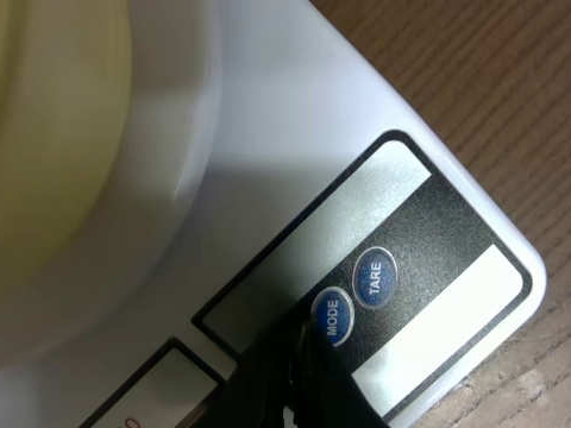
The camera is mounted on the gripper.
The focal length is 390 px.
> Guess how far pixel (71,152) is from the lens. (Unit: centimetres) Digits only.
7.8
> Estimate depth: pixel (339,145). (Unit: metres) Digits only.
0.089
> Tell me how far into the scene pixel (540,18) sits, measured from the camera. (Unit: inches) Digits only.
4.2
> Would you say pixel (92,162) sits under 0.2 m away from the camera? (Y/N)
Y
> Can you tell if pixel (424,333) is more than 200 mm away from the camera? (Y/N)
N
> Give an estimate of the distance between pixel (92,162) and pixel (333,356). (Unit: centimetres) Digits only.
6.3
